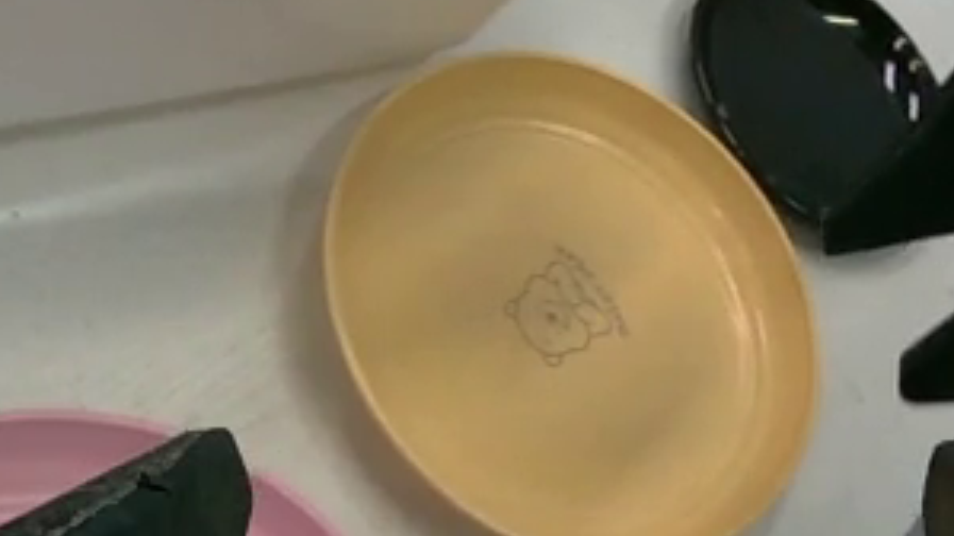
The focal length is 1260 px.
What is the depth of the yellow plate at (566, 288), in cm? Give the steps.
Real size ≈ 19.7 cm
Edge pixels: (406, 89), (737, 531)
Size in pixels = √((737 - 406)² + (531 - 89)²) = 552 px
Distance = focal length × real size / size in pixels = 1260 × 19.7 / 552 = 45.0 cm
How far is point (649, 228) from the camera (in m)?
0.505
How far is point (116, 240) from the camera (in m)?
0.392
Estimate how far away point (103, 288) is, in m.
0.384
